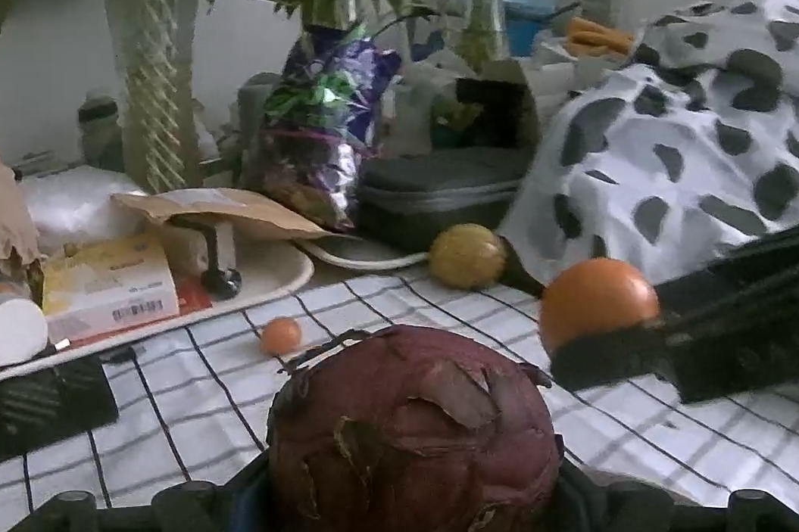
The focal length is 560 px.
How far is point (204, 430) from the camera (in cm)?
31.2
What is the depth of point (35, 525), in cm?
7.6
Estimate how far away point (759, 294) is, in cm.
13.5
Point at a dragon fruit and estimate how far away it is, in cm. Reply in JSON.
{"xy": [416, 450], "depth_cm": 10.3}
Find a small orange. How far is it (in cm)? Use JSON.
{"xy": [592, 297], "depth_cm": 20.4}
